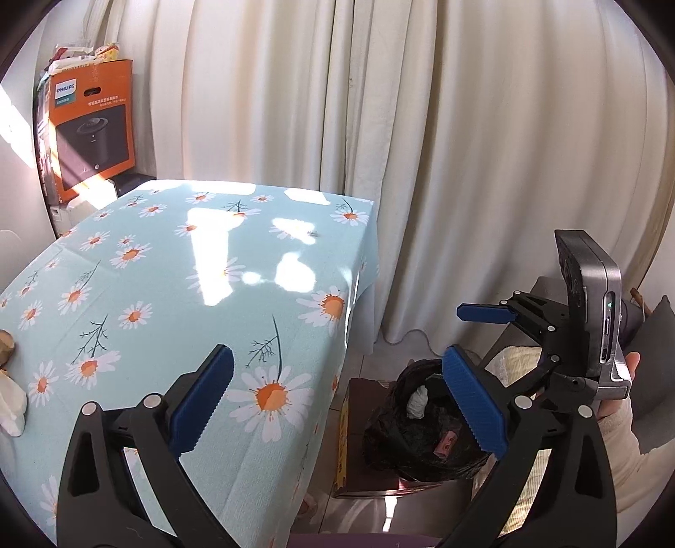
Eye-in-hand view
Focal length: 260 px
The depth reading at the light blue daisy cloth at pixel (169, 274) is 25.2 centimetres.
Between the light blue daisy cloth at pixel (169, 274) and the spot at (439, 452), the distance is 60.9 centimetres.
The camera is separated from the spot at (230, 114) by 70.8 centimetres.
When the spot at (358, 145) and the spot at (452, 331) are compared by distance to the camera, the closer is the spot at (358, 145).
